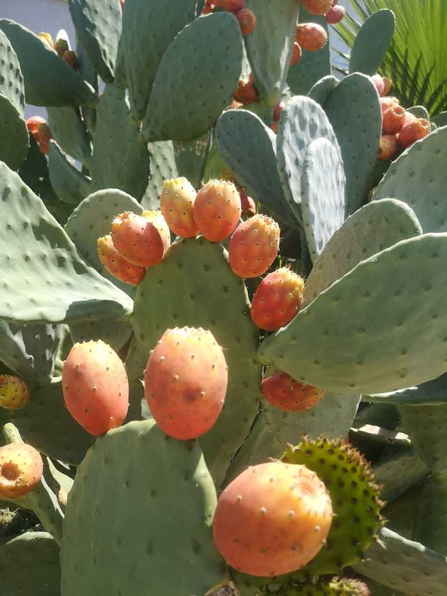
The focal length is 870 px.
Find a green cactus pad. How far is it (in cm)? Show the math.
Location: (213, 315)
Edge pixels: (175, 245), (223, 477)
Span in the image = sqrt((223 - 175)^2 + (477 - 245)^2) = 237 px
Actual span ≈ 28.6 cm
Distance from the camera = focal length * actual span / span in the image = 870 * 28.6 / 237 = 105.0 cm
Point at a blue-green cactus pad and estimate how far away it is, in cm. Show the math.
Location: (357, 133)
Edge pixels: (353, 75), (360, 206)
Span in the image = sqrt((360 - 353)^2 + (206 - 75)^2) = 131 px
Actual span ≈ 23.3 cm
Distance from the camera = focal length * actual span / span in the image = 870 * 23.3 / 131 = 154.7 cm
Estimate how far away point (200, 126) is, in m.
1.632
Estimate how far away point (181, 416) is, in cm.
83.1
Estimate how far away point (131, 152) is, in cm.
167.3
